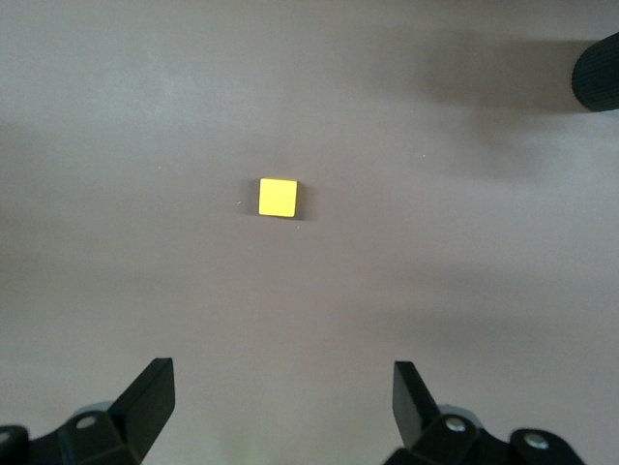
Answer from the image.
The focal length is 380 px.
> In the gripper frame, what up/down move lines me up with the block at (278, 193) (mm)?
74 up
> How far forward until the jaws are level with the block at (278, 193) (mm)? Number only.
371
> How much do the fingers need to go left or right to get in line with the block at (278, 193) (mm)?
33 left
